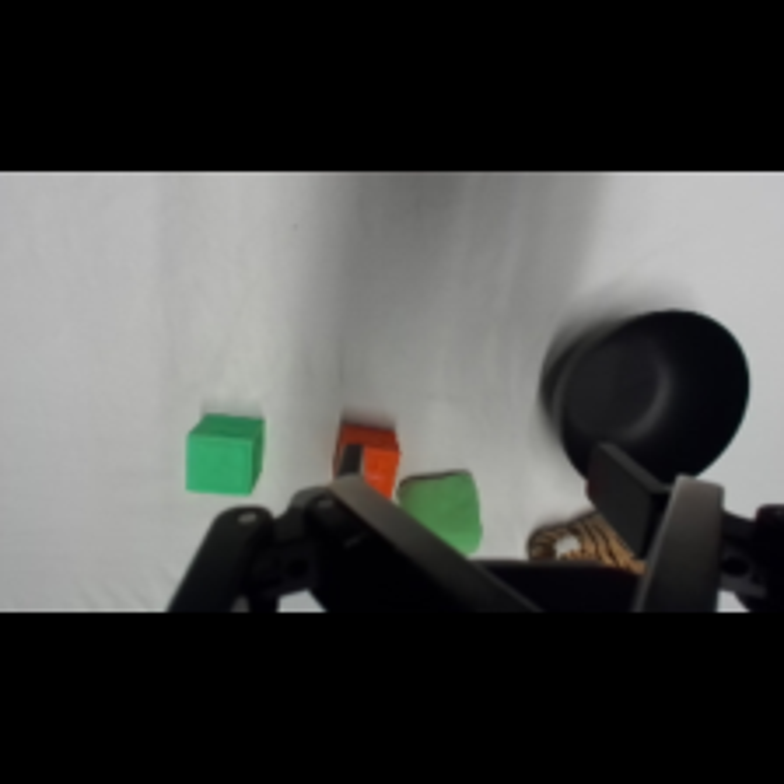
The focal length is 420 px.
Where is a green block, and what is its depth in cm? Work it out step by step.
Pixel: (225, 453)
Opposite edges: (187, 456), (260, 456)
Apparent size = 260 - 187 = 73 px
Actual size ≈ 6.1 cm
Depth = focal length · actual size / apparent size = 420 · 6.1 / 73 = 35.1 cm
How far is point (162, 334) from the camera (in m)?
0.386
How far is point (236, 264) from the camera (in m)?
0.374
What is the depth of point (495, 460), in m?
0.451
